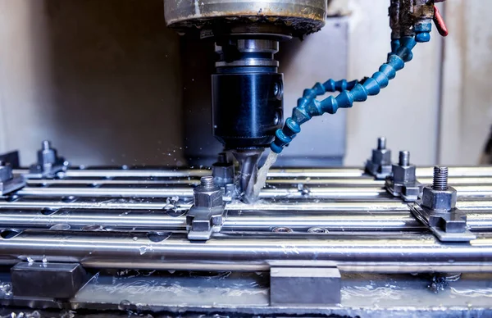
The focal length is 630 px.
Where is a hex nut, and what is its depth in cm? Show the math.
Position in the image: (439, 198)
Endpoints: (422, 197), (456, 199)
Size in the image = sqrt((456 - 422)**2 + (199 - 197)**2) = 34 px
Physical size ~ 3.4 cm
Distance = focal length * physical size / size in the image = 630 * 3.4 / 34 = 63.0 cm
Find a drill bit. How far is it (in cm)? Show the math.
Position in the image: (248, 172)
Endpoints: (247, 202), (248, 149)
Size in the image = sqrt((248 - 247)**2 + (202 - 149)**2) = 53 px
Physical size ~ 6.0 cm
Distance = focal length * physical size / size in the image = 630 * 6.0 / 53 = 71.3 cm
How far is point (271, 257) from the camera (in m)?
0.592
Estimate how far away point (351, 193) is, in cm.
74.2
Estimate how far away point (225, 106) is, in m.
0.683
